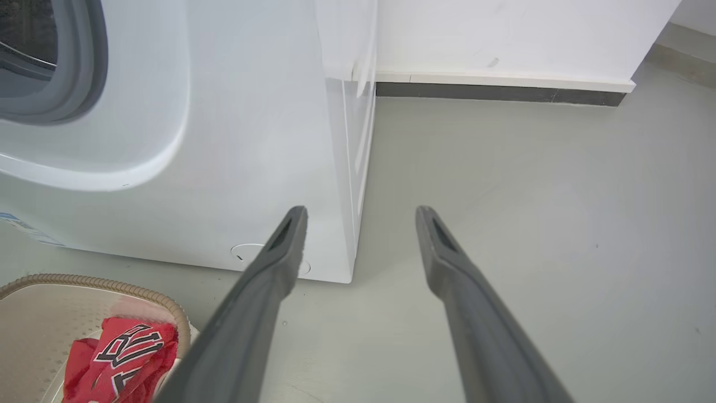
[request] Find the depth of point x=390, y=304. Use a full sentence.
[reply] From where the picture was taken, point x=390, y=304 is about 44.1 centimetres away.
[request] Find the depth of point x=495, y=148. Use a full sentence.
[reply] From where the picture was taken, point x=495, y=148 is about 66.0 centimetres away.
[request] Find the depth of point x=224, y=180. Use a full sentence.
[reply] From where the picture was taken, point x=224, y=180 is about 26.0 centimetres away.
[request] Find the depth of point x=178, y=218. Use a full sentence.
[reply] From where the picture was taken, point x=178, y=218 is about 33.0 centimetres away.
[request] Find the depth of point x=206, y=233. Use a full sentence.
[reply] From where the picture was taken, point x=206, y=233 is about 35.4 centimetres away.
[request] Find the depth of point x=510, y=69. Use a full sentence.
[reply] From where the picture was taken, point x=510, y=69 is about 70.1 centimetres away.
